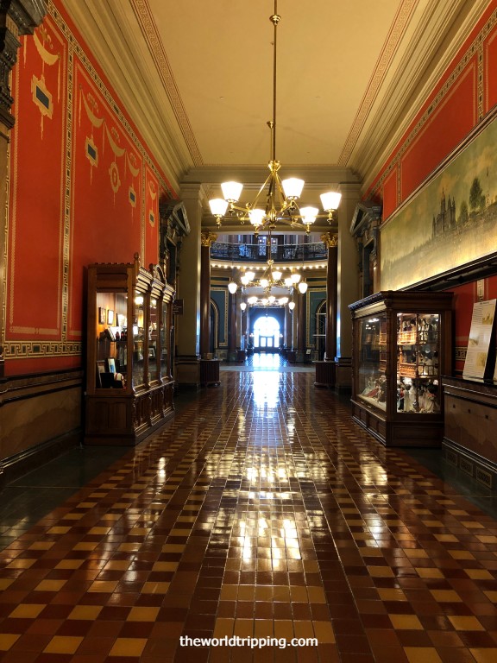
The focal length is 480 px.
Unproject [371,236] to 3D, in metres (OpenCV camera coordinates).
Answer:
(2.83, -2.18, 10.95)

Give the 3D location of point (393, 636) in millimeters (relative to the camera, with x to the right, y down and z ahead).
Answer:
(679, 1424, 2219)

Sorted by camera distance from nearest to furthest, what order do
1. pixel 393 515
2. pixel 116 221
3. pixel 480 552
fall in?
1. pixel 480 552
2. pixel 393 515
3. pixel 116 221

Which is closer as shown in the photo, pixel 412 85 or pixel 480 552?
pixel 480 552

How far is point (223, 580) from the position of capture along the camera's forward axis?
272 centimetres

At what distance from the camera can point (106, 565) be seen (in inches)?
113

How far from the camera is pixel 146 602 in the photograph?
2.48 m

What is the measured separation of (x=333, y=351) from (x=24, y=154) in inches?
453

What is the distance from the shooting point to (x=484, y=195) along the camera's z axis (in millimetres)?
5254

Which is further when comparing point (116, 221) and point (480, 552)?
point (116, 221)

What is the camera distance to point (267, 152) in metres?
11.3

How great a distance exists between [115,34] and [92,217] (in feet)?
8.55

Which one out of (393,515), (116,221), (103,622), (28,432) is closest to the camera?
(103,622)

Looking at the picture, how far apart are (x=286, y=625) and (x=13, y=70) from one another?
5061 mm

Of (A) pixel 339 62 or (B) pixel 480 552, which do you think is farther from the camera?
(A) pixel 339 62

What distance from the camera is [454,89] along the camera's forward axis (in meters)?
6.41

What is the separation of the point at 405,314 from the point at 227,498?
12.3 feet

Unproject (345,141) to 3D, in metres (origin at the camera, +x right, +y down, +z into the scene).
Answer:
(2.19, -4.30, 10.73)

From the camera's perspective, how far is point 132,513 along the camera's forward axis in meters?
3.76

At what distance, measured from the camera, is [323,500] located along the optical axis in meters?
4.14

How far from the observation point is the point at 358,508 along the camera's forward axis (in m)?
3.93

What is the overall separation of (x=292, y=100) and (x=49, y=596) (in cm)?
883

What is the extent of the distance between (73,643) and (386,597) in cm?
158
